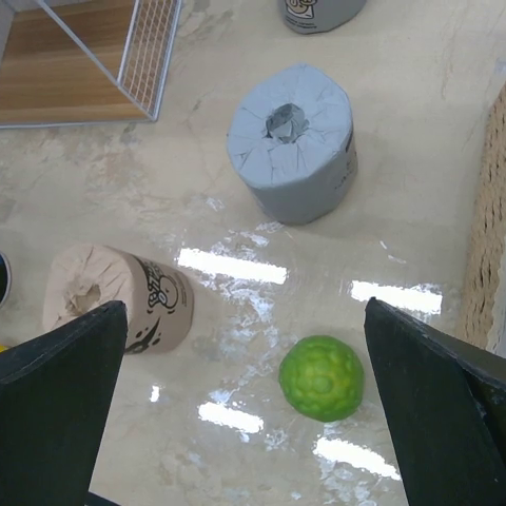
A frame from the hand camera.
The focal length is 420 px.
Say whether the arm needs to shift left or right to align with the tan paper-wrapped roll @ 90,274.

left

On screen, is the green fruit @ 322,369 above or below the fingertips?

below

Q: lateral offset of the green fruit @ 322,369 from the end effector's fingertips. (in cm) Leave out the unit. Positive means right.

6.2

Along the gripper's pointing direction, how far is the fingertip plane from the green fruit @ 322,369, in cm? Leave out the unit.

6.7

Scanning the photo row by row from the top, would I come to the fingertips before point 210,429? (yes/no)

yes

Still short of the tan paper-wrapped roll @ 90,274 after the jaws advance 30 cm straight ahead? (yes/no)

no

